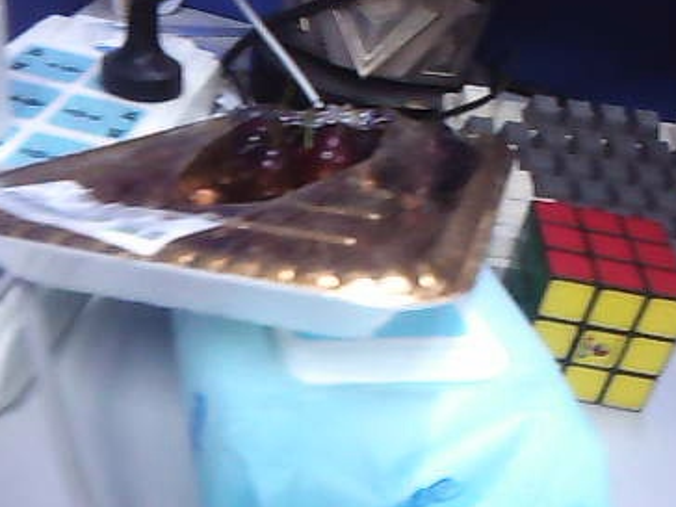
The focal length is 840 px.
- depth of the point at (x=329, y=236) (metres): 0.216
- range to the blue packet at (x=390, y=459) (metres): 0.227
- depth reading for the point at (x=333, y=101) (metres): 0.473
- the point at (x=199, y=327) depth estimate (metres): 0.262
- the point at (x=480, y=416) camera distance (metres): 0.245
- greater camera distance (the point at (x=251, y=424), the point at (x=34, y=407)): point at (x=34, y=407)
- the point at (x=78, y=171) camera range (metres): 0.248
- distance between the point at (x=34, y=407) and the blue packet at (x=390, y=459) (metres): 0.131
